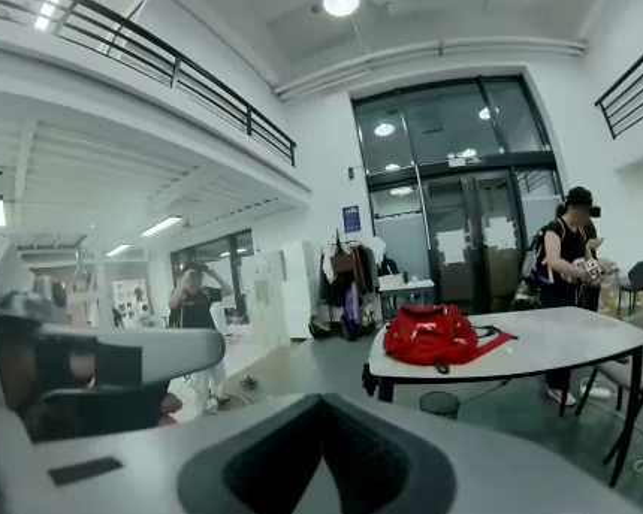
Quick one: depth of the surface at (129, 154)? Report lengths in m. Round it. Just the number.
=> 2.0
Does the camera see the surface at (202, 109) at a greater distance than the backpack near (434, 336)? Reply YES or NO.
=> YES
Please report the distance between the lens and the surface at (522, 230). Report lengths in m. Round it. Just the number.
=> 3.0
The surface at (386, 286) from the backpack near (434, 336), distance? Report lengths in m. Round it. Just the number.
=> 2.2
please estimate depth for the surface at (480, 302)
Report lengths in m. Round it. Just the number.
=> 3.2
